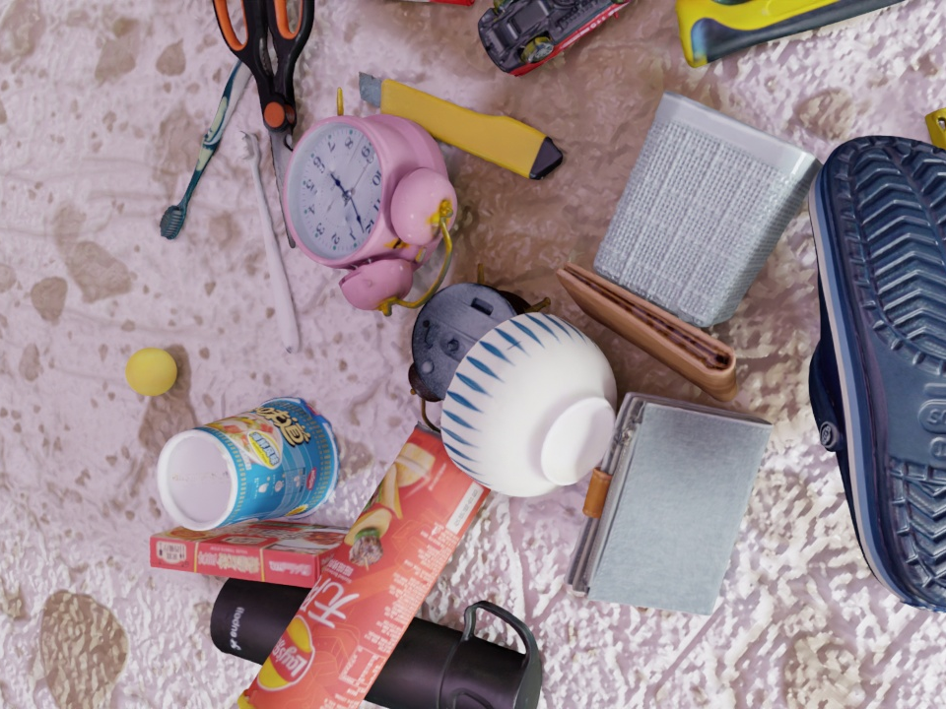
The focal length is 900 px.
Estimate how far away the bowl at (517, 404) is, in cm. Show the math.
Edge pixels: (528, 313), (527, 497)
Physical size ≈ 11.3 cm
Size in pixels = sqrt((528 - 527)^2 + (497 - 313)^2) = 184 px
Depth = focal length * physical size / size in pixels = 900 * 11.3 / 184 = 55.3 cm
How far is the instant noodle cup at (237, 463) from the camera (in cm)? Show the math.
Edge pixels: (161, 502), (335, 439)
Physical size ≈ 13.7 cm
Size in pixels = sqrt((335 - 161)^2 + (502 - 439)^2) = 185 px
Depth = focal length * physical size / size in pixels = 900 * 13.7 / 185 = 66.6 cm
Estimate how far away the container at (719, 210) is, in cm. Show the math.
Edge pixels: (746, 124), (664, 310)
Physical size ≈ 12.0 cm
Size in pixels = sqrt((746 - 664)^2 + (310 - 124)^2) = 203 px
Depth = focal length * physical size / size in pixels = 900 * 12.0 / 203 = 53.2 cm
